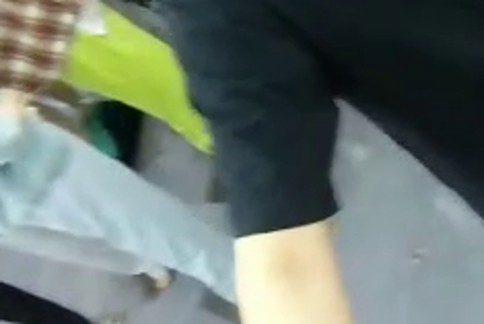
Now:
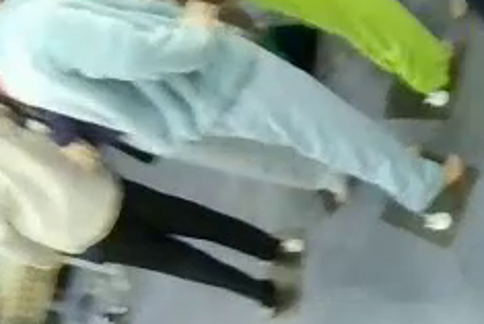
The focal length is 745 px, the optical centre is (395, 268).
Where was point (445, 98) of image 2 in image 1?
hidden
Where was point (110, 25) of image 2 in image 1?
out of view
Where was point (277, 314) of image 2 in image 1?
out of view
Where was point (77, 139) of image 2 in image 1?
out of view
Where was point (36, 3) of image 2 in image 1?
out of view
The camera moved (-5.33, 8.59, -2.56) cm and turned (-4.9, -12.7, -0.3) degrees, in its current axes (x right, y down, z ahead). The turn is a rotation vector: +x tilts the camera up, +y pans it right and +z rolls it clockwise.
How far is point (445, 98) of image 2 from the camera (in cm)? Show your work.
Match in image 1: hidden, so can't triangulate
Depth by eye ≈ 255.0 cm
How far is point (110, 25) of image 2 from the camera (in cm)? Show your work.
Match in image 1: out of view, so can't triangulate
Depth by eye ≈ 145.2 cm
